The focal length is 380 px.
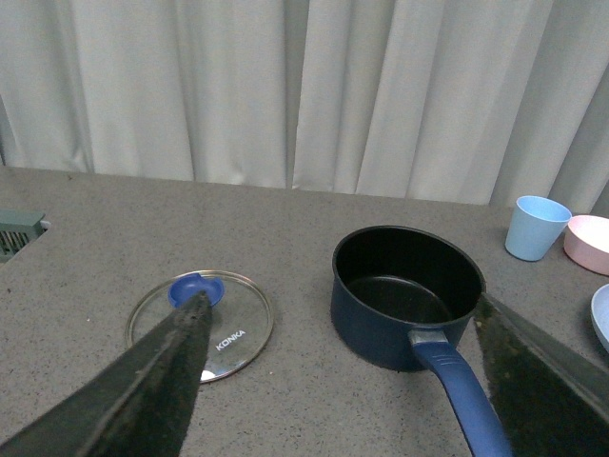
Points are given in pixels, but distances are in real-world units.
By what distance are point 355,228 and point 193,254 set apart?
268mm

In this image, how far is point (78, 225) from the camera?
603 millimetres

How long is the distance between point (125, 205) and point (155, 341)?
65.5cm

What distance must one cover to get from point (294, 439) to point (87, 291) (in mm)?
323

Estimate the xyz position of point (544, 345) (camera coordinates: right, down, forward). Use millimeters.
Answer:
(49, 22, 77)

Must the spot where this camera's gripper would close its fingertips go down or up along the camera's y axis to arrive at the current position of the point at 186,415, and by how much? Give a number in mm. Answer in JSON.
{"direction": "down", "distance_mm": 23}

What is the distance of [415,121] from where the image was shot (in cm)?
65.1

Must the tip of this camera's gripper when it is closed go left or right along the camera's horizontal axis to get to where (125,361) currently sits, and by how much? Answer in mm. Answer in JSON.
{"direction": "left", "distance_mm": 44}

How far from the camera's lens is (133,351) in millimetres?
74

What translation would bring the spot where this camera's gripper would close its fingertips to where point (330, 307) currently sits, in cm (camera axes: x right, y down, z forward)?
(2.3, 7.4, 38.4)

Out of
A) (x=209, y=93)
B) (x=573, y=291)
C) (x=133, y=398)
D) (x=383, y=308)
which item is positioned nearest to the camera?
(x=133, y=398)

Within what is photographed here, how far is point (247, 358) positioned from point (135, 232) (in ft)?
1.011

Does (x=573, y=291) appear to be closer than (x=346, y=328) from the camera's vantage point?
No

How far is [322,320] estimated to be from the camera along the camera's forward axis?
18.38 inches

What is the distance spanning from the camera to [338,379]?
39.9 centimetres

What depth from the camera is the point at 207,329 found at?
0.098 m

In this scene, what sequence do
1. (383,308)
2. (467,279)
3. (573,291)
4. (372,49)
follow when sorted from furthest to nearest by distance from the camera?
(372,49) > (573,291) > (383,308) > (467,279)

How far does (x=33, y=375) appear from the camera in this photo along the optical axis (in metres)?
0.380

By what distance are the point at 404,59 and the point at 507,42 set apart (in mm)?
160

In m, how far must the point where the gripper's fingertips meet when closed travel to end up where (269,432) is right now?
0.297

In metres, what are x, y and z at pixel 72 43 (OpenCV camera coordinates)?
(-0.387, -0.320, 0.629)

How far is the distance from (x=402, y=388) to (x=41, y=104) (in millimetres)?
754

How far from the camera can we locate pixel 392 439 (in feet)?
1.145

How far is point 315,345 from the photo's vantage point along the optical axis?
1.424 ft

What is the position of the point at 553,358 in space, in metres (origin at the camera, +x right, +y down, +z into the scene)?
(0.048, 0.024, 0.073)

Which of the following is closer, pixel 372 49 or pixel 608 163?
pixel 372 49

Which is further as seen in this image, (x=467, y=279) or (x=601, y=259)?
(x=601, y=259)
